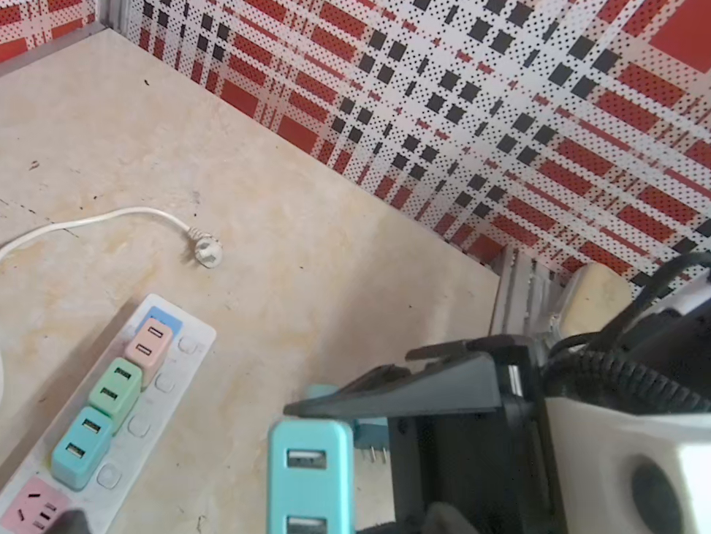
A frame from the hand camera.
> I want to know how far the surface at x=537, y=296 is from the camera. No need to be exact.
approx. 0.77 meters
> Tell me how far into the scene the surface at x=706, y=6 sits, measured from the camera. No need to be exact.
approx. 0.59 meters
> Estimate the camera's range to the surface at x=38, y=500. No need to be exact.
approx. 0.32 meters
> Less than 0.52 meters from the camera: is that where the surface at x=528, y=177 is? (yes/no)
no
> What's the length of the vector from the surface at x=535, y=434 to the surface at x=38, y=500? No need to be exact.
approx. 0.32 meters
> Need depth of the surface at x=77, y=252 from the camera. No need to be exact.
approx. 0.47 meters
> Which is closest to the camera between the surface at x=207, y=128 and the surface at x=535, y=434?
the surface at x=535, y=434
